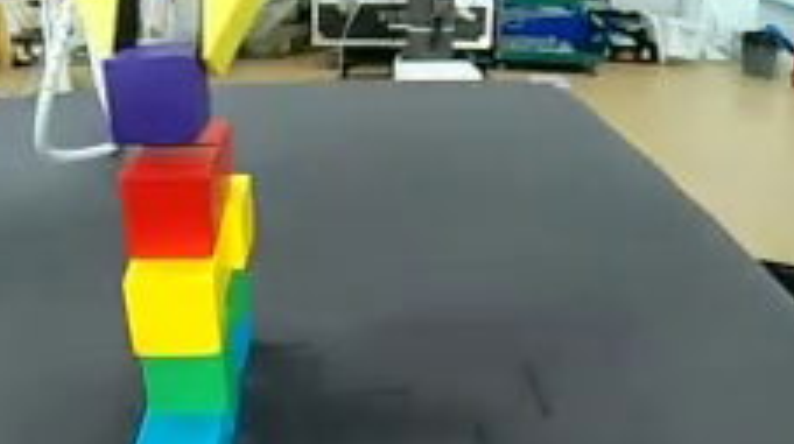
Input: Wider than 48 millimeters? I mean the red cube at (173, 187).
Output: no
